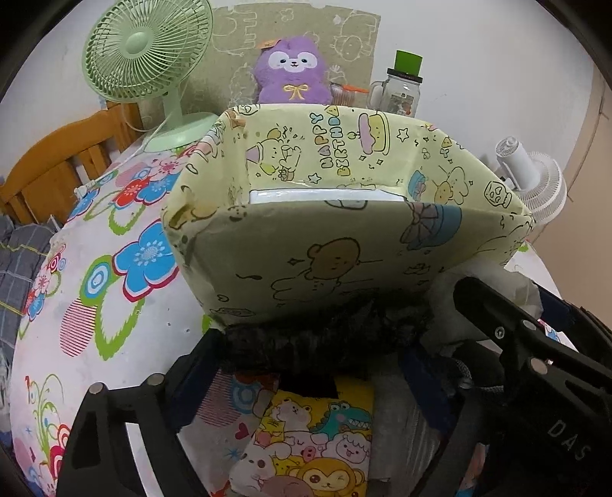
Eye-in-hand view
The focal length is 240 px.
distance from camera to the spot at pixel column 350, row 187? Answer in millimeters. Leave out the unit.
228
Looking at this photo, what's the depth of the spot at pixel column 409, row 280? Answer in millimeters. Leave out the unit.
105
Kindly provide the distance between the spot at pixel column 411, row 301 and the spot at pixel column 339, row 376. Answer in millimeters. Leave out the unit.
51
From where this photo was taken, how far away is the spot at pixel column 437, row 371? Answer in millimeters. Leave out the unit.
72
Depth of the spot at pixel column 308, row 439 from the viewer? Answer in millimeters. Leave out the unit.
76
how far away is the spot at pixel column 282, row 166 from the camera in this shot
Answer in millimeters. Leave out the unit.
202
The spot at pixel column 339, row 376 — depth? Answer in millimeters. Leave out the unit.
109
